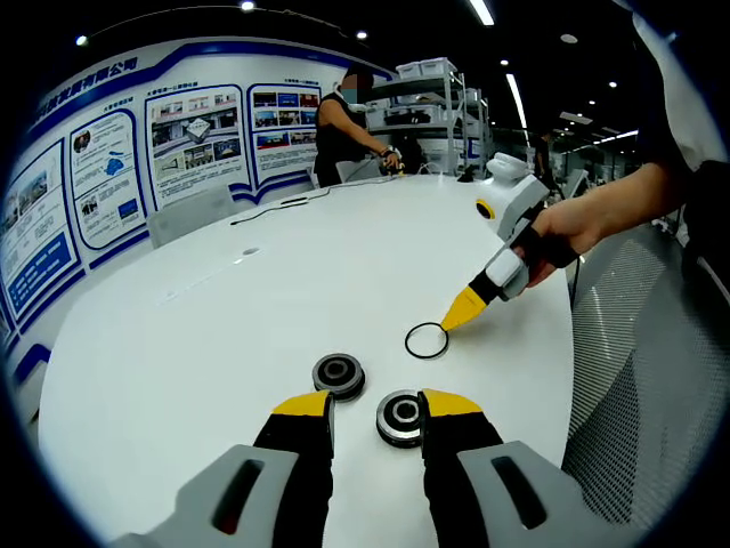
closer to camera: point (323, 275) or point (468, 385)? Answer: Point (468, 385).
I want to know how far point (324, 313) is from the camera. Measure in millimetres. Answer: 287 millimetres.
Point (483, 130): how much farther than point (315, 400) in millimetres? Answer: 2618 millimetres.
Which is nearer in depth, point (478, 341) or point (509, 255)? Answer: Point (509, 255).
